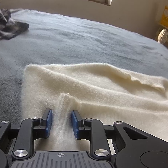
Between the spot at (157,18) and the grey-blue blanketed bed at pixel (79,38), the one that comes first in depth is the grey-blue blanketed bed at pixel (79,38).
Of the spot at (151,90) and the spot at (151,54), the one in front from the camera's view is the spot at (151,90).
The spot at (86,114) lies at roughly 16.6 centimeters from the camera.
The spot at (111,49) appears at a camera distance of 47.6 centimeters.
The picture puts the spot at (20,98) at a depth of 18.6 centimeters.
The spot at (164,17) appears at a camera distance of 143.3 centimeters.
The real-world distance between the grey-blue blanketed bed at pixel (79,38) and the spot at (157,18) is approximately 169.0 centimeters.
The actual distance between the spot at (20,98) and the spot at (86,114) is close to 10.0 centimeters.
